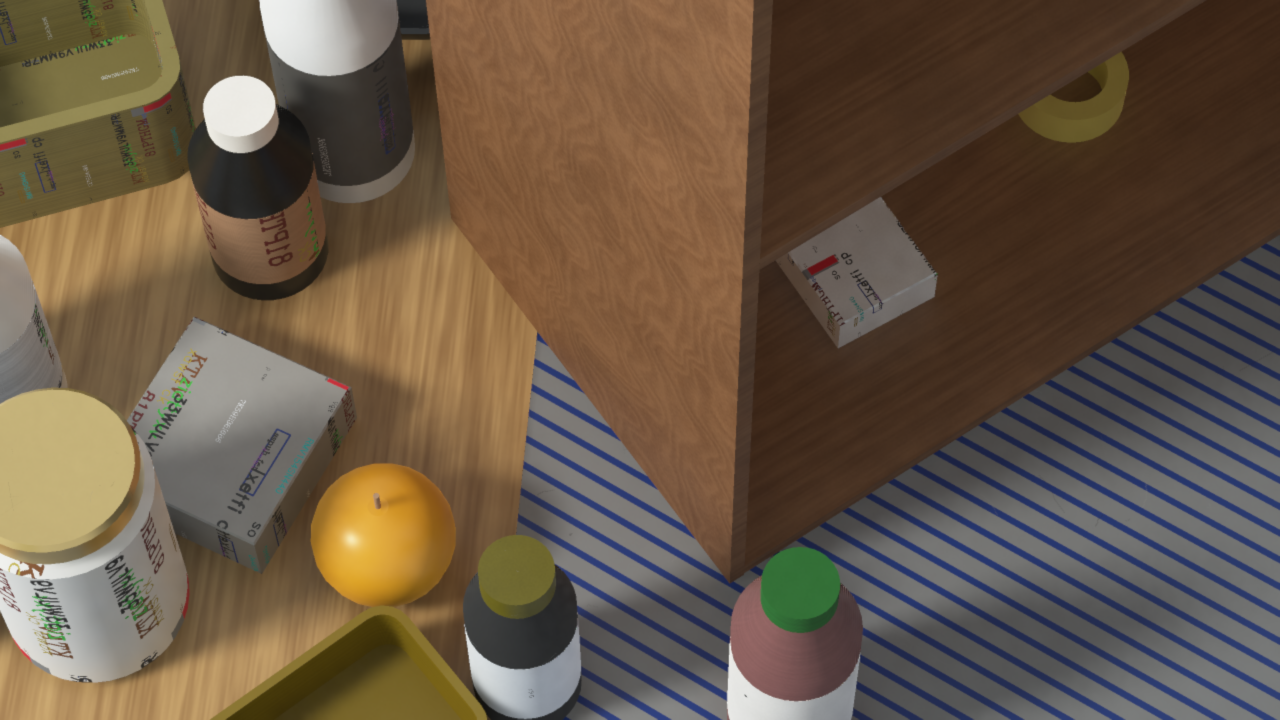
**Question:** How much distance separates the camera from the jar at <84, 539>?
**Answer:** It's about 1.25 meters away.

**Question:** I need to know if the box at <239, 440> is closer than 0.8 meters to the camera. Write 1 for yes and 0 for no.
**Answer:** 0

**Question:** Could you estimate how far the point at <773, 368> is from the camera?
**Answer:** I'd estimate 1.42 meters.

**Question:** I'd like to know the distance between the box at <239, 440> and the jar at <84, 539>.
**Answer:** It's about 0.14 meters.

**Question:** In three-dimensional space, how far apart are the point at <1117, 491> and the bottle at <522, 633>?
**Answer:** I'd say 0.29 meters.

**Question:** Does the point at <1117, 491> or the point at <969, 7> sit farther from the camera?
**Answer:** That would be the point at <1117, 491>.

